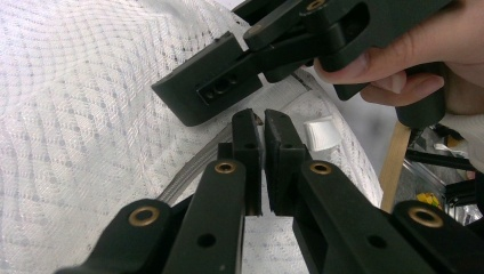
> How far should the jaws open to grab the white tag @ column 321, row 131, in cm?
1.5 cm
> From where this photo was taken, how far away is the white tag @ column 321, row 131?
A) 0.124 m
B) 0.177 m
A
